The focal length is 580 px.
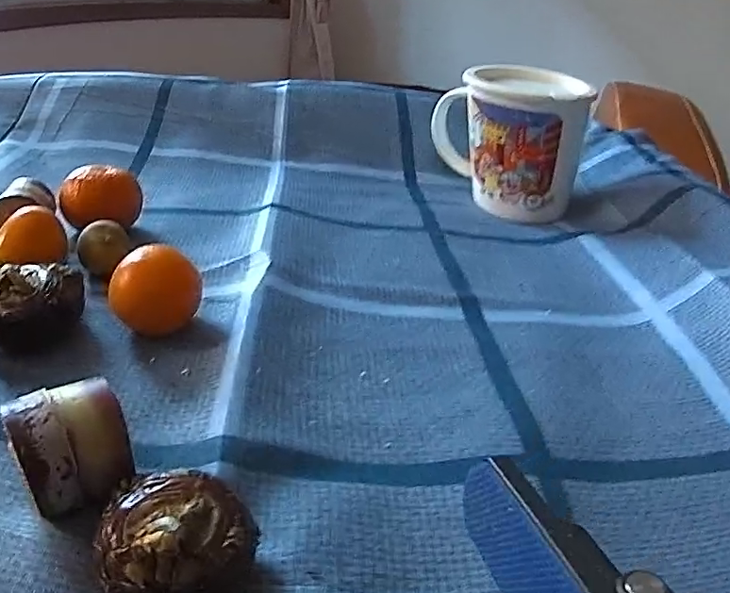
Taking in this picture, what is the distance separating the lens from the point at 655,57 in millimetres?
1995

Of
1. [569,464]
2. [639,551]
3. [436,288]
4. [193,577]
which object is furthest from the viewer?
[436,288]

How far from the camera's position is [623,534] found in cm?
15.6

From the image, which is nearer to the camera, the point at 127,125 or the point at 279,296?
the point at 279,296

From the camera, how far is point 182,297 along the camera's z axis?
0.208 metres

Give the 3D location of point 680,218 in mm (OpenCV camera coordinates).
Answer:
(207, -48, 331)

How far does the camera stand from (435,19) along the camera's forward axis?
2.322 m

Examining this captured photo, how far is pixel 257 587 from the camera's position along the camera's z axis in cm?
12.5

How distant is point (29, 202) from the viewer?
0.846 ft

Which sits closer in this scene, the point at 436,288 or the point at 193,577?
the point at 193,577

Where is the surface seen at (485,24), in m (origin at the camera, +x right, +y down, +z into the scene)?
(0.563, -1.131, 2.248)

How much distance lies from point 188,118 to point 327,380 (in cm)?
32.2

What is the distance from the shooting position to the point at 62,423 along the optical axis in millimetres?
124

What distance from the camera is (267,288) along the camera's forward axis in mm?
243

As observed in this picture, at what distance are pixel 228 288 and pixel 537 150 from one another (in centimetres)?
23.1

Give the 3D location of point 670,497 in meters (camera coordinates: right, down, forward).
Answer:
(0.108, 0.066, 0.171)

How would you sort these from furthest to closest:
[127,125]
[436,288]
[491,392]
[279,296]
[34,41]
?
[34,41] > [127,125] > [436,288] > [279,296] > [491,392]

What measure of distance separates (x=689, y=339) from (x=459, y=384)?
12.8 cm

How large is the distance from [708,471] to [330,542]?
14.5 cm

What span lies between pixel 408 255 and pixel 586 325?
10.5cm

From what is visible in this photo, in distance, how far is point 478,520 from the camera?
0.113m

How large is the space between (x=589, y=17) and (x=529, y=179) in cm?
214.0

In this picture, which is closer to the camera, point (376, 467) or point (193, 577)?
point (193, 577)
